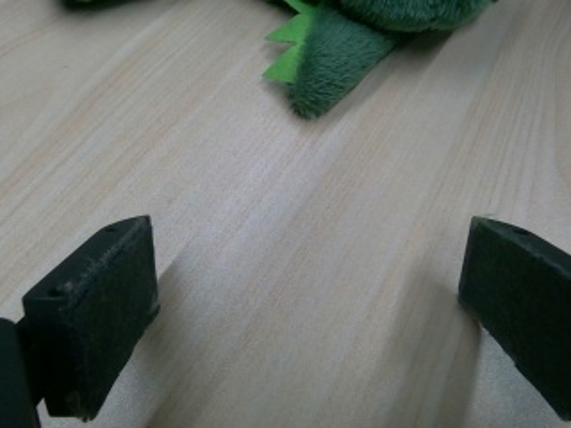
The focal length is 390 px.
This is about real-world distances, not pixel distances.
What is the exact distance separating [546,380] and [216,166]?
0.10 m

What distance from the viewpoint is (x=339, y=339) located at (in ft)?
0.32

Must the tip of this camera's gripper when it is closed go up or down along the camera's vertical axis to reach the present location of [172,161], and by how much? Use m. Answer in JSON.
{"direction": "up", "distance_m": 0.024}

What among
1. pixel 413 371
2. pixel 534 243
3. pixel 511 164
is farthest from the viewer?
pixel 511 164

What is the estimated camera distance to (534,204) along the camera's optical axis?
0.388ft

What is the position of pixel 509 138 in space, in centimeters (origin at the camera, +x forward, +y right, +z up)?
(13.0, 7.4, 2.5)

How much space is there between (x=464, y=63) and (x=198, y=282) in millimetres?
126

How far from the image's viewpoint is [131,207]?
0.11 metres

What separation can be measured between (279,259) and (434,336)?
0.146 ft

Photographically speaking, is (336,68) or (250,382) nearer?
(250,382)

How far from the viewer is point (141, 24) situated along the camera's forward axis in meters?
0.15

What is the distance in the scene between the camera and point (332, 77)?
125 mm

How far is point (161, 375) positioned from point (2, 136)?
97 millimetres

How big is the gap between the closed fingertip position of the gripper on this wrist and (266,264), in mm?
15

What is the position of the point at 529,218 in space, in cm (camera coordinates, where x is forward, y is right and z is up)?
(11.6, 7.2, -0.1)

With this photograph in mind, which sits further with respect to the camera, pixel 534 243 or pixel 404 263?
pixel 404 263

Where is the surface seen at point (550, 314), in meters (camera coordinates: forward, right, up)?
(0.068, 0.046, -0.018)

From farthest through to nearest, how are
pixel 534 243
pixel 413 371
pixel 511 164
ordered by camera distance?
pixel 511 164 > pixel 413 371 > pixel 534 243

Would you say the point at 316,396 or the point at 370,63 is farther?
the point at 370,63

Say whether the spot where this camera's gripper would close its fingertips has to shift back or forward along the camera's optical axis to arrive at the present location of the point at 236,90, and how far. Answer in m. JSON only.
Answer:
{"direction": "forward", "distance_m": 0.024}

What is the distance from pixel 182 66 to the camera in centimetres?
14.2

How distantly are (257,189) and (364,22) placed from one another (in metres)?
0.07

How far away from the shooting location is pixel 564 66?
0.482ft

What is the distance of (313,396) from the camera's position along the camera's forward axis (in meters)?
0.09

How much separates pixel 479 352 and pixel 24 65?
177 mm

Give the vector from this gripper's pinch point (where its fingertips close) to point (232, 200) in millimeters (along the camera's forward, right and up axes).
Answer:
(3, -22, 12)

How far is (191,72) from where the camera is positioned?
0.14 m
